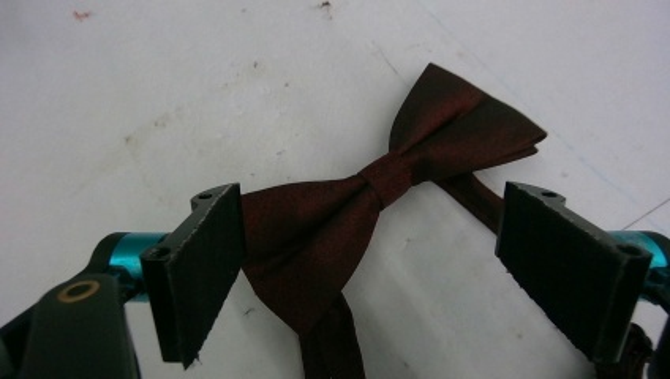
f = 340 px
The depth of point x=277, y=16 is 17.9 cm.
Point x=184, y=103 lies at a distance from point x=667, y=165 of about 21.0 cm.
Measured point to point, point x=615, y=218 and point x=171, y=150 are 18.7 cm apart.
The distance from the camera to point x=171, y=150 is 15.7 cm.
Taking point x=310, y=272 as the reference, point x=615, y=218 is farther away by 3.0 cm.
Looking through the camera, point x=368, y=251 is about 13.5 cm away.
Point x=277, y=16 and point x=310, y=272 are 14.1 cm apart.
Relative to the camera, point x=667, y=165 sits at a depth of 13.6 cm.
